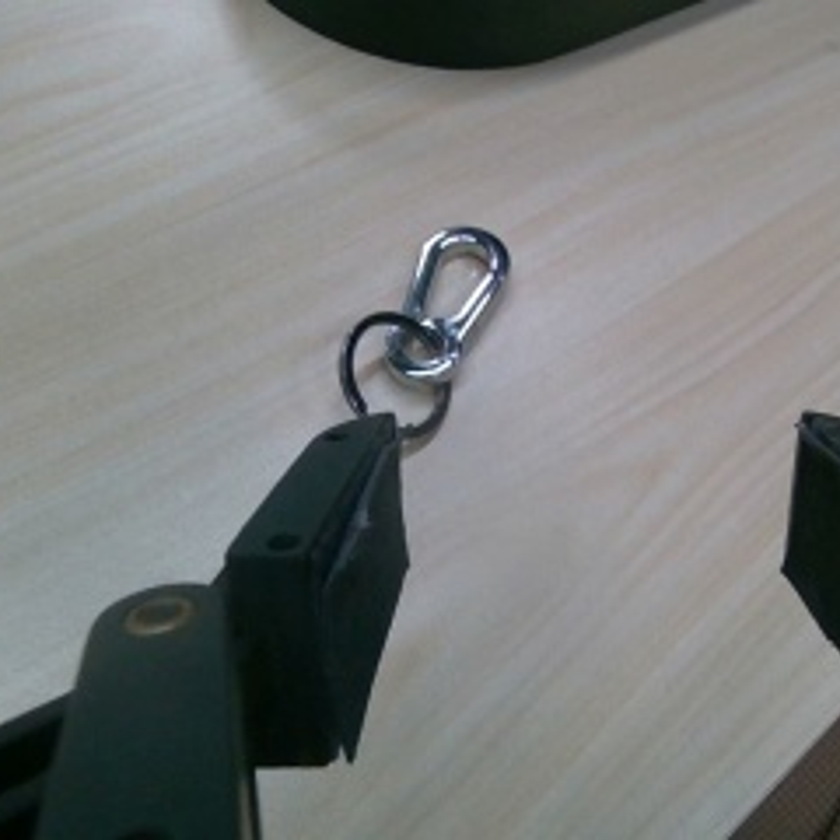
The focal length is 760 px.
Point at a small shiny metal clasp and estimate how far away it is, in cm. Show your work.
Position in the image: (477, 243)
Endpoints: (412, 292), (480, 319)
Size in the image = √((480 - 412)² + (319 - 292)²) = 73 px
True size ≈ 1.8 cm
Depth = focal length · true size / size in the image = 760 · 1.8 / 73 = 18.7 cm
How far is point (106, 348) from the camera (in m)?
0.17
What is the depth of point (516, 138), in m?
0.22
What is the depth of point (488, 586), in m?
0.17
